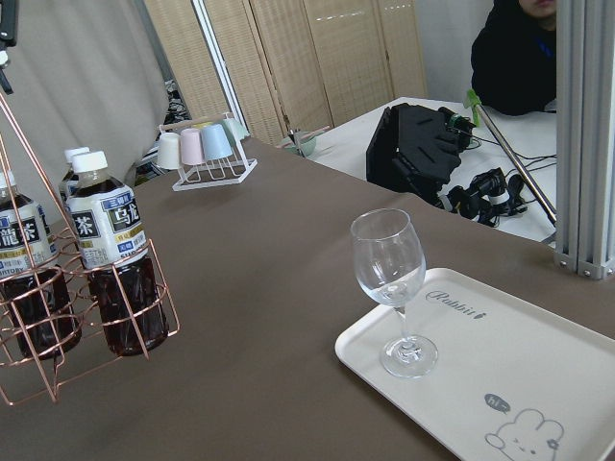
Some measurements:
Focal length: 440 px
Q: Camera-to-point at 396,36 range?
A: About 2.55 m
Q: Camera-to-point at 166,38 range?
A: About 1.82 m
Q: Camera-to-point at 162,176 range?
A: About 1.33 m
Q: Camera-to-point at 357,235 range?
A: About 0.46 m
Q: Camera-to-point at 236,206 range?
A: About 1.03 m
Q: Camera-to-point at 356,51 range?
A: About 2.37 m
